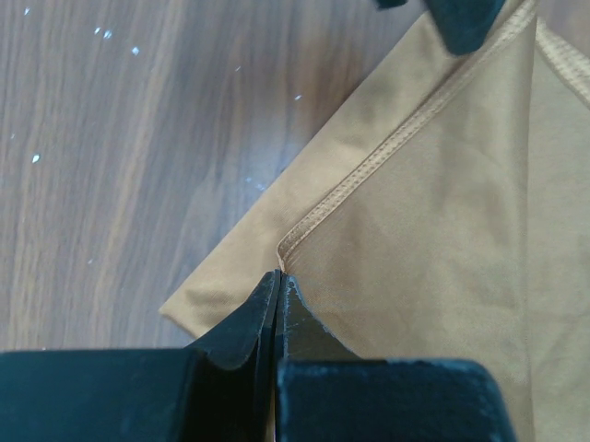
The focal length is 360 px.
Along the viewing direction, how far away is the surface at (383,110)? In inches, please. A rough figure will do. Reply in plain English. Close to 8in.
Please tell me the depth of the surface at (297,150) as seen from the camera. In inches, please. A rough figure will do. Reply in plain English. About 8in.
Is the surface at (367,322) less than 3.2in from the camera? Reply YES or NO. NO
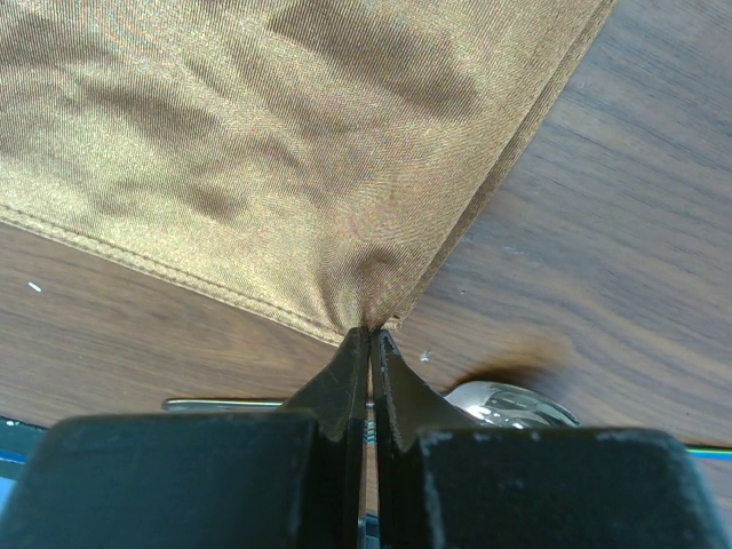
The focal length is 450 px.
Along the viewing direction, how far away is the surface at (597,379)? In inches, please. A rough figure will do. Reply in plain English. Close to 7in.
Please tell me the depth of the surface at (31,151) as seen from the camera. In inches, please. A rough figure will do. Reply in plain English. About 5in.
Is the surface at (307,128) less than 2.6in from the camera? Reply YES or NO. NO
